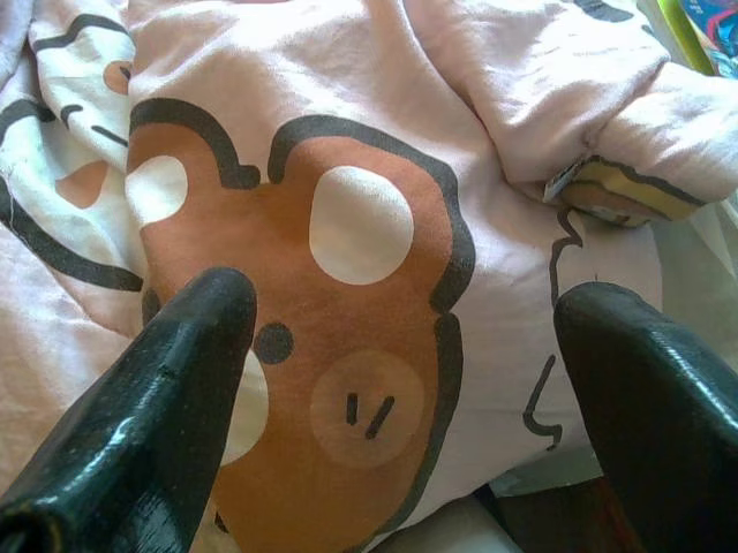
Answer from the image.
What's the straight distance from the surface at <476, 273> over to the surface at <44, 249>, in centimetres? Just the number.
=> 18.6
In this image, which is closer: the surface at <625, 257> or the surface at <476, 273>?
=> surface at <476, 273>
I'm checking: the surface at <44, 249> further than 10 centimetres from the camera? Yes or no?
=> yes
